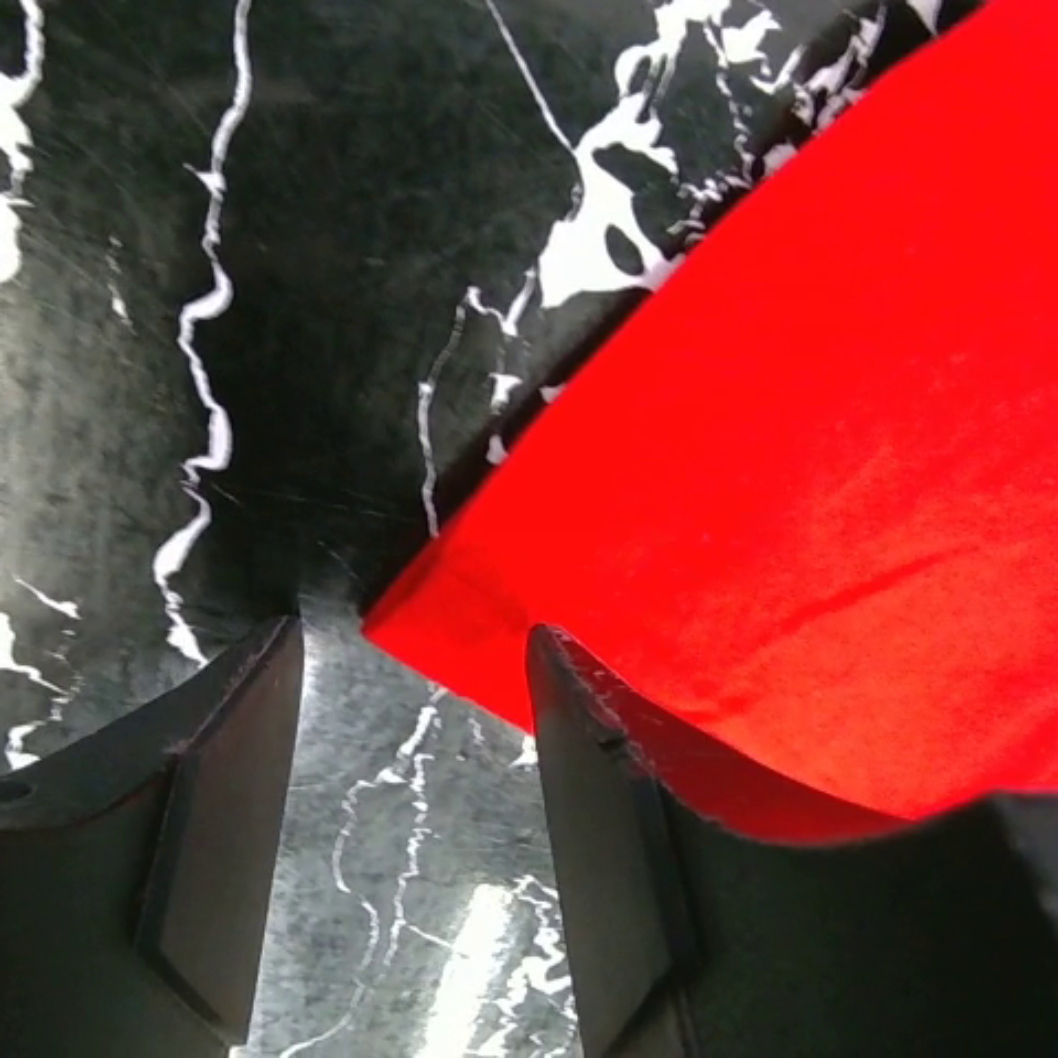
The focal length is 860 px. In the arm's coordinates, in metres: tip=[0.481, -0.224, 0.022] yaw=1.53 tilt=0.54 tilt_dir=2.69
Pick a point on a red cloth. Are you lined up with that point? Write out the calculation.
Red cloth: at (821, 505)
Going straight down, the gripper lands at: (406, 634)
Error right in the image: about 0.079 m
Error up in the image: about 0.020 m
Image right, in the arm's axes = (cos(yaw), sin(yaw)) = (cos(1.53), sin(1.53)) = (0.041, 0.999)
Image up, in the arm's axes = (-sin(yaw), cos(yaw)) = (-0.999, 0.041)
Move = error right * image right + error up * image up = 0.079 * (0.041, 0.999) + 0.020 * (-0.999, 0.041) = (-0.017, 0.080) m
New position = tip + move = (0.481, -0.224) + (-0.017, 0.080) = (0.464, -0.144) m
Length of the move = sqrt((-0.017)^2 + 0.080^2) = 0.082 m
Lined up (within 0.02 m)? 0.082 >= 0.02, so no
